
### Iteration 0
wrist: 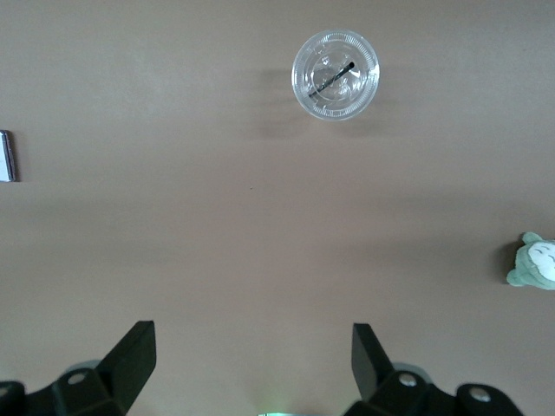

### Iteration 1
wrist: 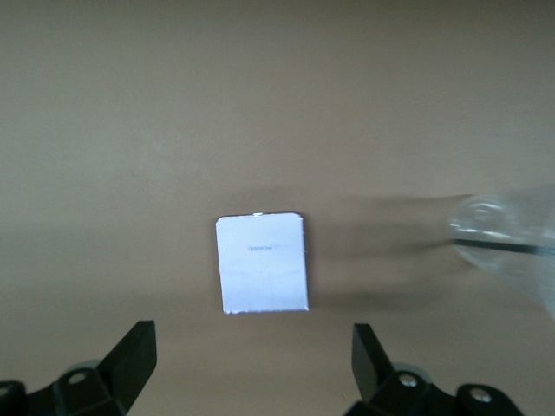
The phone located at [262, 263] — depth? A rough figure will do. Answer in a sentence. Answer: The phone located at [262, 263] appears at a camera distance of 297 millimeters.
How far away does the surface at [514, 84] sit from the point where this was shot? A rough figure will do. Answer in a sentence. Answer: The distance between the lens and the surface at [514, 84] is 285 millimeters.
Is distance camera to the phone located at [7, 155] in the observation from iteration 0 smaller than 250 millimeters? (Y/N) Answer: N
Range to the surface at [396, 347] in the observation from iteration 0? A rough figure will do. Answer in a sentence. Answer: Along the camera's viewing axis, the surface at [396, 347] in the observation from iteration 0 is 625 millimeters out.
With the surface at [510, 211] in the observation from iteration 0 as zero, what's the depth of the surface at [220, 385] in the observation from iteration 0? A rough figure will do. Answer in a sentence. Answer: Compared with the surface at [510, 211] in the observation from iteration 0, the surface at [220, 385] in the observation from iteration 0 is farther from the lens by 122 millimeters.
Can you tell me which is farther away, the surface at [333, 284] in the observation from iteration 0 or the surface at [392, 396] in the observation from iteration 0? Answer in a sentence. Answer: Comparing the surface at [333, 284] in the observation from iteration 0 with the surface at [392, 396] in the observation from iteration 0, the object at greater depth is the surface at [333, 284] in the observation from iteration 0.
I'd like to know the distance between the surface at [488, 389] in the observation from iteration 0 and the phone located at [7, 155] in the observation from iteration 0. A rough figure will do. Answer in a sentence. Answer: The distance of the surface at [488, 389] in the observation from iteration 0 from the phone located at [7, 155] in the observation from iteration 0 is about 708 millimeters.
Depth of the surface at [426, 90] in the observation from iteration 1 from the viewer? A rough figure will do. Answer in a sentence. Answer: Looking through the camera, the surface at [426, 90] in the observation from iteration 1 is about 288 millimeters away.
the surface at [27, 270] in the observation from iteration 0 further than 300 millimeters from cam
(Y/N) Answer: Y
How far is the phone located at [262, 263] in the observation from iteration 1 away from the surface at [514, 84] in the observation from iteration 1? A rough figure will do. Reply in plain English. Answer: Straight-line distance, the phone located at [262, 263] in the observation from iteration 1 to the surface at [514, 84] in the observation from iteration 1: 266 millimeters.
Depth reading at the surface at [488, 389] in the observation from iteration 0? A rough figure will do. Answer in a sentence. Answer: The surface at [488, 389] in the observation from iteration 0 is at a depth of 97 millimeters.
